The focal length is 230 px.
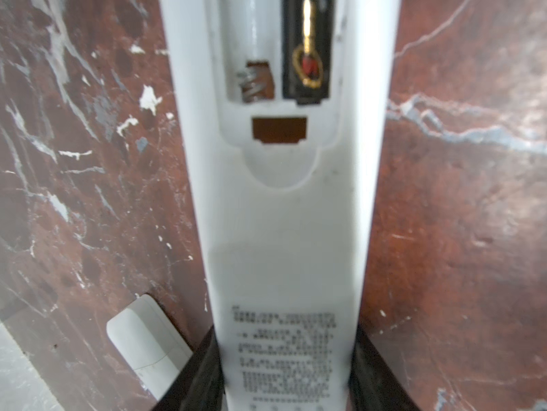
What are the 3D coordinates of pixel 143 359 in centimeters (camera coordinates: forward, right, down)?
(15.4, -8.3, 9.2)

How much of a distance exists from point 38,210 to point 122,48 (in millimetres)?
159

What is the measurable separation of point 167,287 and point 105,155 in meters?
0.077

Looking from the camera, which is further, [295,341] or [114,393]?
[114,393]

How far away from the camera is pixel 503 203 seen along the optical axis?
5.7 centimetres

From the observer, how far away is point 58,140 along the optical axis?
0.451ft

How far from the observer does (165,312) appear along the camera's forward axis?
157 mm

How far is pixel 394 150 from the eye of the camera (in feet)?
0.210

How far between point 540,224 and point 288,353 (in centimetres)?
7.8

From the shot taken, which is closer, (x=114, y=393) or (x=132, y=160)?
(x=132, y=160)

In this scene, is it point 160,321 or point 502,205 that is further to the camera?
point 160,321

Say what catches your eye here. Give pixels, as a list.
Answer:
- batteries (307, 53)
- remote control (281, 220)

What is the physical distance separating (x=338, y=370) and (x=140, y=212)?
0.117 metres

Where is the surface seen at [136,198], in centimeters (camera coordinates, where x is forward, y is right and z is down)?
(12.6, -7.1, -0.3)

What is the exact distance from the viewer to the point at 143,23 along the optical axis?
0.086m

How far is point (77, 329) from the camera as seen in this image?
25.2cm

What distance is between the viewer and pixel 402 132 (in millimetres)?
61

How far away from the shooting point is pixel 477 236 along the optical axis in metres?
0.062
